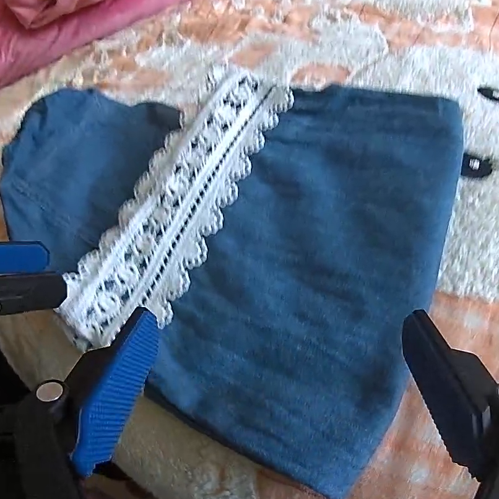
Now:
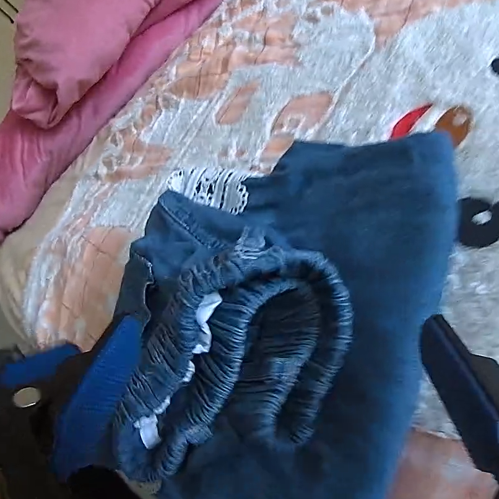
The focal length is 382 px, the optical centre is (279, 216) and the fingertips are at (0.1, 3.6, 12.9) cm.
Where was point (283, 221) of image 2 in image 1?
[322, 125]
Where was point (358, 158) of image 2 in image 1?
[396, 97]
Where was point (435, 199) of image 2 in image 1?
[452, 137]
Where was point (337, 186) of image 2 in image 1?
[375, 111]
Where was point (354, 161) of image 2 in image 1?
[392, 98]
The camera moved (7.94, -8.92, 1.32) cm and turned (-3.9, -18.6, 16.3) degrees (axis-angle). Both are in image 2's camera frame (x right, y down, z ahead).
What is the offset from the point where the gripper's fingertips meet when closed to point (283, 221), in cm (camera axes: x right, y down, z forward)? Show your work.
In image 1: (322, 125)
Lens distortion: small
Without the rotation = (322, 125) rotated by (3.9, 18.6, -16.3) degrees = (422, 60)
Parallax in y = 60 - 221 = -161 px
Pixels from centre = 60 - 216 = -156 px
Depth = (focal length * move down - pixels from centre * move ahead) / parallax = (382 * (-8.92) - (-156) * 1.32) / (-161) = (-3407.44 - (-205.92)) / (-161) = -3201.52 / (-161) = 19.9 cm
Right of the camera = (x - centre x) * depth / focal length = (283 - 279) * 19.9 / 382 = 0.2 cm
Down from the camera = (y - centre y) * depth / focal length = (221 - 216) * 19.9 / 382 = 0.3 cm
From the fingertips = (right, down, depth) - fingertips = (0.2, 0.3, 19.9) - (0.1, 3.6, 12.9) = (0.1, -3.3, 7.0) cm
Is that point where the fingertips would close? no
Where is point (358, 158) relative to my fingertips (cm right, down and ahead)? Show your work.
In image 1: (396, 97)
Lens distortion: too large to triangulate
Estimated depth ~ 17.6 cm
Right of the camera = (x - centre x) * depth / focal length = (358 - 279) * 17.6 / 382 = 3.6 cm
Down from the camera = (y - centre y) * depth / focal length = (158 - 216) * 17.6 / 382 = -2.7 cm
From the fingertips = (right, down, depth) - fingertips = (3.6, -2.7, 17.6) - (0.1, 3.6, 12.9) = (3.5, -6.3, 4.7) cm
Is that point where the fingertips would close? no
